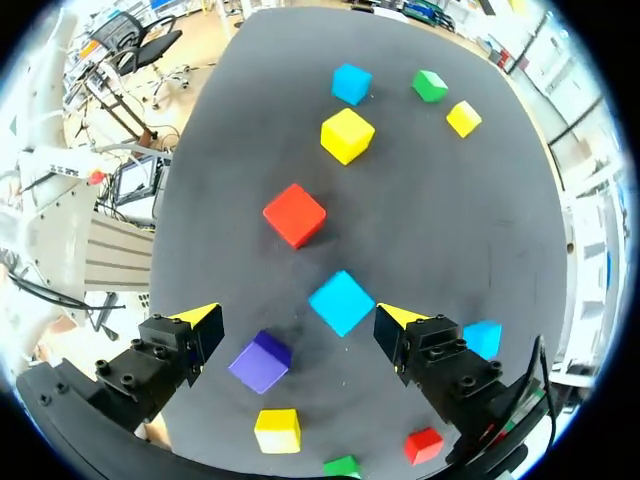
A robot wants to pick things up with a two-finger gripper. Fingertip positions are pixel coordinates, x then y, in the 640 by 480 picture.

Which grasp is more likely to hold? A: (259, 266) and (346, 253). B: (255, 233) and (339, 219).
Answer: B

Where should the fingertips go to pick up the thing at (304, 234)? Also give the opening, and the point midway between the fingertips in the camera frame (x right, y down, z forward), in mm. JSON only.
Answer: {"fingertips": [[269, 247], [321, 198]], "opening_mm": 53, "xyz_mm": [-8, -8, 154]}

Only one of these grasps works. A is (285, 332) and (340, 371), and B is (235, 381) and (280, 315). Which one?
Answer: B

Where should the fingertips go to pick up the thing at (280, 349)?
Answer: [[236, 334], [291, 376]]

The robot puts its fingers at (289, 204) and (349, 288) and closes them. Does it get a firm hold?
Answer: No

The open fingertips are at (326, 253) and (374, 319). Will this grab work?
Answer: Yes

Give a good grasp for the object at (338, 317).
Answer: [[310, 324], [363, 273]]

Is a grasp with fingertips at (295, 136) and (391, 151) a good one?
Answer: Yes

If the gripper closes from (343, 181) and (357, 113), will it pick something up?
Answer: Yes

